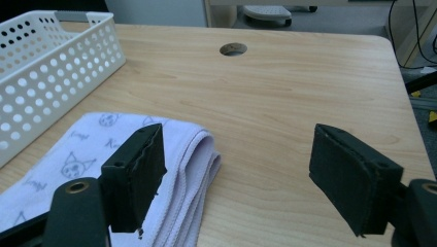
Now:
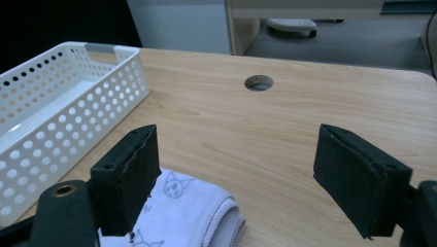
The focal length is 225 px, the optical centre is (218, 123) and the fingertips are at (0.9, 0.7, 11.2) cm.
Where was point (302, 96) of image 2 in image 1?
[274, 58]
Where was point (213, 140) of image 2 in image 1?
[190, 97]
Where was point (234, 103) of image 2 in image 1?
[210, 67]
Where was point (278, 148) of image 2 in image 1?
[252, 101]
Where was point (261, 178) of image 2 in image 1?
[235, 125]
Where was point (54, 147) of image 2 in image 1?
[25, 106]
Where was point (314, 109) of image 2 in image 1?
[285, 68]
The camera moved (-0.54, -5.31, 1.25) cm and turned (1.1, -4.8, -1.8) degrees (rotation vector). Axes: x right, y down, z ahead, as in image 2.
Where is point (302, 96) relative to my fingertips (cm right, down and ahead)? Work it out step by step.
In image 1: (274, 58)
Lens distortion: small
Corrected for the turn = (274, 58) rotated by (-1.1, 4.8, 1.8) degrees = (296, 63)
Shift in y = 63 - 96 = -33 px
Pixels from centre = 63 - 123 = -60 px
Depth = (focal length * move down - pixels from centre * move ahead) / shift = (225 * (-5.31) - (-60) * 1.25) / (-33) = (-1194.75 - (-75)) / (-33) = -1119.75 / (-33) = 33.9 cm
Right of the camera = (x - centre x) * depth / focal length = (302 - 218) * 33.9 / 225 = 12.7 cm
Down from the camera = (y - centre y) * depth / focal length = (96 - 123) * 33.9 / 225 = -4.1 cm
Offset = (right, down, depth) - fingertips = (12.7, -4.1, 33.9) - (0.9, 0.7, 11.2) = (11.8, -4.8, 22.7) cm
Between the fingers? no
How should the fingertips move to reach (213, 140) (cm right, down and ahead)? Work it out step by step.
In image 1: (190, 97)
Lens distortion: small
Corrected for the turn = (190, 97) rotated by (-1.1, 4.8, 1.8) degrees = (210, 101)
Shift in y = 101 - 140 = -39 px
Pixels from centre = 101 - 123 = -22 px
Depth = (focal length * move down - pixels from centre * move ahead) / shift = (225 * (-5.31) - (-22) * 1.25) / (-39) = (-1194.75 - (-27.5)) / (-39) = -1167.25 / (-39) = 29.9 cm
Right of the camera = (x - centre x) * depth / focal length = (213 - 218) * 29.9 / 225 = -0.7 cm
Down from the camera = (y - centre y) * depth / focal length = (140 - 123) * 29.9 / 225 = 2.3 cm
Offset = (right, down, depth) - fingertips = (-0.7, 2.3, 29.9) - (0.9, 0.7, 11.2) = (-1.6, 1.6, 18.7) cm
Between the fingers? no
